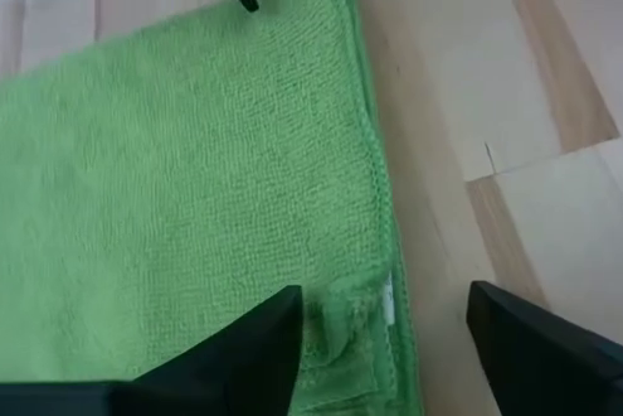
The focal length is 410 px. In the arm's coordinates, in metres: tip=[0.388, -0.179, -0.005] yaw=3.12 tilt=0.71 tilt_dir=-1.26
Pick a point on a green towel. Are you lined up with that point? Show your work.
Green towel: at (164, 184)
Spot straight below the gripper: (383, 302)
Error right in the picture ≈ -0.073 m
Error up in the picture ≈ 0.042 m
Picture right, in the arm's axes = (cos(yaw), sin(yaw)) = (cos(3.12), sin(3.12)) = (-1.000, 0.022)
Picture up, in the arm's axes = (-sin(yaw), cos(yaw)) = (-0.022, -1.000)
Move = error right × picture right + error up × picture up = -0.073 × (-1.000, 0.022) + 0.042 × (-0.022, -1.000) = (0.072, -0.044) m
Goal = tip + move = (0.388, -0.179) + (0.072, -0.044) = (0.460, -0.223) m
Length of the move = √(0.072² + (-0.044)²) = 0.084 m
Lined up (within 0.02 m)? 0.084 ≥ 0.02, so no
